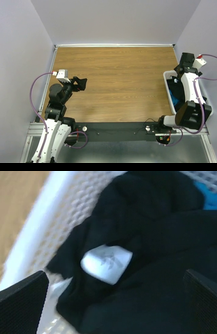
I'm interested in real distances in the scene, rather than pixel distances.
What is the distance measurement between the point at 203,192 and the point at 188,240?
0.262 feet

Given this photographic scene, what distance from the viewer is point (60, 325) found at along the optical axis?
0.261 metres

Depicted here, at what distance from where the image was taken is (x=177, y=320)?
8.38 inches

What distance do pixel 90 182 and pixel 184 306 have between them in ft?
0.510

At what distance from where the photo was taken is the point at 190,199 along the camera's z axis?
238 mm

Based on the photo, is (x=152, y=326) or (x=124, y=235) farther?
(x=124, y=235)

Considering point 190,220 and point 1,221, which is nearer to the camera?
point 190,220

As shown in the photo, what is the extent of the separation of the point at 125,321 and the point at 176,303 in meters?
0.051

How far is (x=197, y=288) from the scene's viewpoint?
0.416 feet

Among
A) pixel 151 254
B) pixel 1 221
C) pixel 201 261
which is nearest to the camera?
pixel 201 261

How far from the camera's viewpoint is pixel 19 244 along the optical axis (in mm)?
227

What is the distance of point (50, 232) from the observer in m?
0.234

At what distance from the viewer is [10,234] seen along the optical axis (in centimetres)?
33.1

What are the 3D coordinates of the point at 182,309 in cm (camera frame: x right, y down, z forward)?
(6.6, 5.1, 21.1)

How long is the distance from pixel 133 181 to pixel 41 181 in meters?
0.138

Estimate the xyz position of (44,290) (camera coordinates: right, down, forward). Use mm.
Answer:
(-39, 23, 151)

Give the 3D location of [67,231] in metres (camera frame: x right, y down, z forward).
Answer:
(-0.043, -0.023, 0.259)

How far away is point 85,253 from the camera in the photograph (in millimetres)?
250

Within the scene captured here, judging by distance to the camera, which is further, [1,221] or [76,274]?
[1,221]

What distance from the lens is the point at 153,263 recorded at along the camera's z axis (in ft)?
0.756

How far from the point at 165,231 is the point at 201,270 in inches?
2.07

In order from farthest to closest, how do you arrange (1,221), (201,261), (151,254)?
(1,221) > (151,254) > (201,261)

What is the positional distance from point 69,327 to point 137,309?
0.084 meters
